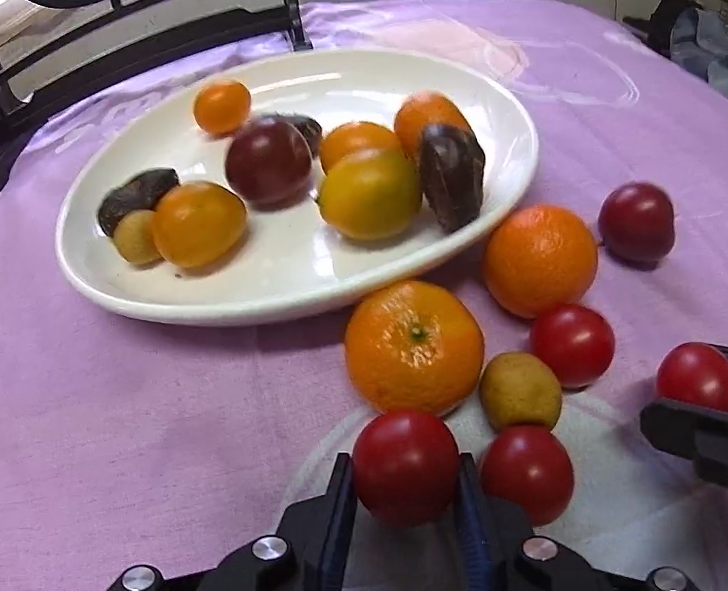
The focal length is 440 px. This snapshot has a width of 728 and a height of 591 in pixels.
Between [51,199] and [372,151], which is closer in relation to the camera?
[372,151]

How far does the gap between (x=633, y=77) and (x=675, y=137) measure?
113 millimetres

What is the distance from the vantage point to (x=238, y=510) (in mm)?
124

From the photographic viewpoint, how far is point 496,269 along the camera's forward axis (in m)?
0.149

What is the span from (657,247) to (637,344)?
0.050m

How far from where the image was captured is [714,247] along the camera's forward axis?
0.185 metres

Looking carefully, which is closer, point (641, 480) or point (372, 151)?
point (641, 480)

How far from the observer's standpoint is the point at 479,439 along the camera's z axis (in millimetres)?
133

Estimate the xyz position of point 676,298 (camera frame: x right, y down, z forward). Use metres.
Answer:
(0.145, -0.004, 0.166)

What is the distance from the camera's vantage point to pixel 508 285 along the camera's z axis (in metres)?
0.147

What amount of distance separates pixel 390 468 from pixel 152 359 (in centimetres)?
11.6

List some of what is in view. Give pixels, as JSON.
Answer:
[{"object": "counter", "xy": [21, 460]}, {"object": "white oval plate", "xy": [296, 291]}]

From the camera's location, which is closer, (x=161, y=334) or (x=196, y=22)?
(x=161, y=334)

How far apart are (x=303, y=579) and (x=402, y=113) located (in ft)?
0.614

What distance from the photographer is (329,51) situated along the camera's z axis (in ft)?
0.951

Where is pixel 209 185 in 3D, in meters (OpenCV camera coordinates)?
(-0.065, -0.048, 0.172)

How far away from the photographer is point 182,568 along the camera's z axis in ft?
0.364

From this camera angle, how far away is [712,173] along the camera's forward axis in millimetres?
229
